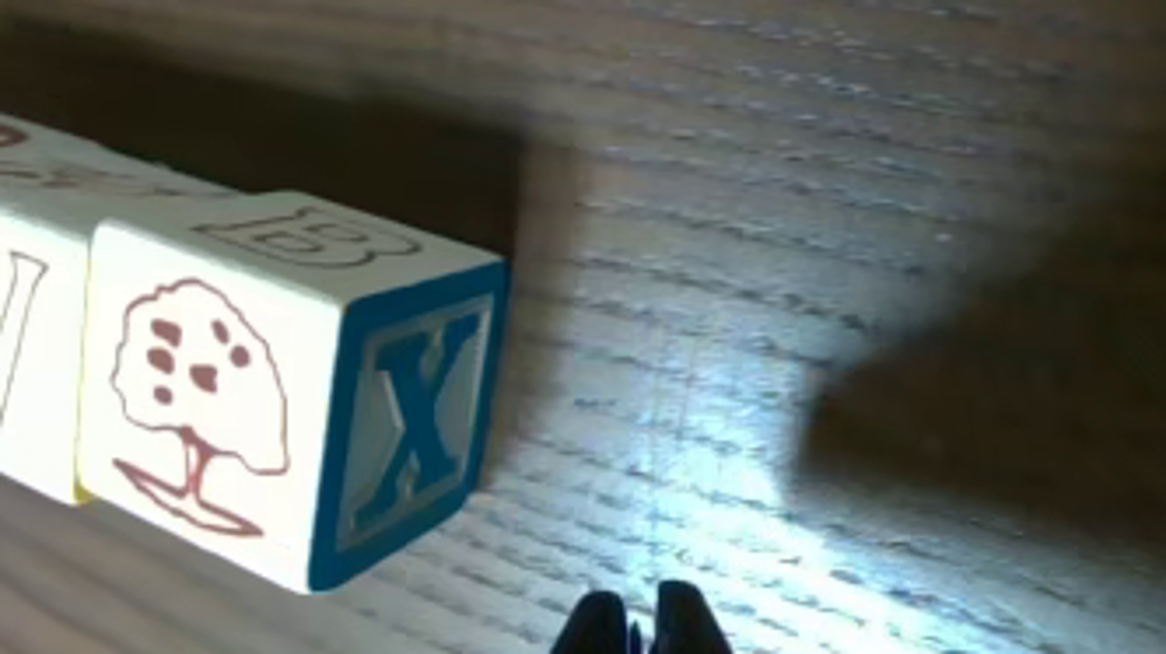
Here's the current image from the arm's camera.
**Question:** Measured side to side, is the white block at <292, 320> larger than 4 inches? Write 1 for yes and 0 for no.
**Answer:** 0

